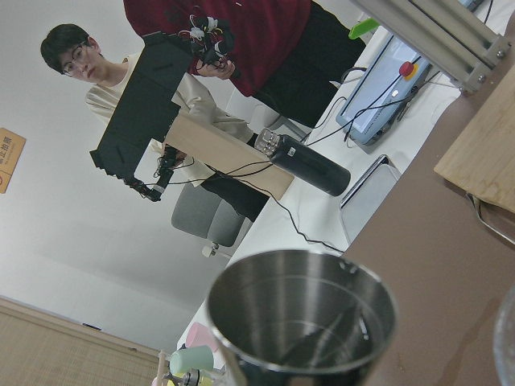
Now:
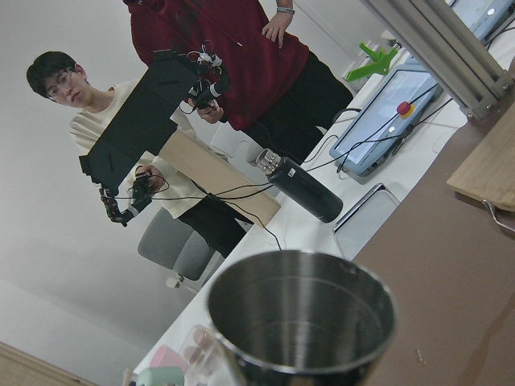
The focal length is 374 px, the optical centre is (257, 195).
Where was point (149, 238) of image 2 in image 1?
[180, 211]
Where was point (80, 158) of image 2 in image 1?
[91, 153]
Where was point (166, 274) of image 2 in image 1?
[201, 243]
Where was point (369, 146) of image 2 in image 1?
[373, 113]
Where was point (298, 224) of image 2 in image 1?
[310, 197]
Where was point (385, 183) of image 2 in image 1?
[389, 154]
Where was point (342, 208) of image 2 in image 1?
[349, 181]
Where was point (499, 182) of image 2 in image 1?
[483, 173]
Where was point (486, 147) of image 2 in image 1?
[474, 129]
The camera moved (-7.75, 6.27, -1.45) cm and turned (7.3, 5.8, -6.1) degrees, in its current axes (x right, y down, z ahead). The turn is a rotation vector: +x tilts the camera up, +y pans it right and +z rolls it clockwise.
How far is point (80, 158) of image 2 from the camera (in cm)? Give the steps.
Same point in image 1: (91, 153)
Lens distortion: small
With the camera's turn undone = (91, 153) rotated by (-7.3, -5.8, 6.1) degrees = (48, 180)
Shift in x = 48 - 80 = -32 px
Pixels from centre = 48 - 257 = -209 px
Depth = (focal length * move right - pixels from centre * move ahead) / shift = (374 * (-7.75) - (-209) * (-1.45)) / (-32) = (-2898.5 - 303.05) / (-32) = -3201.55 / (-32) = 100.0 cm
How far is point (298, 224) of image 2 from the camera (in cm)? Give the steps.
Same point in image 1: (310, 197)
Lens distortion: small
With the camera's turn undone = (310, 197) rotated by (-7.3, -5.8, 6.1) degrees = (269, 248)
Shift in x = 269 - 298 = -29 px
Pixels from centre = 269 - 257 = 12 px
Depth = (focal length * move right - pixels from centre * move ahead) / shift = (374 * (-7.75) - 12 * (-1.45)) / (-29) = (-2898.5 - (-17.4)) / (-29) = -2881.1 / (-29) = 99.3 cm
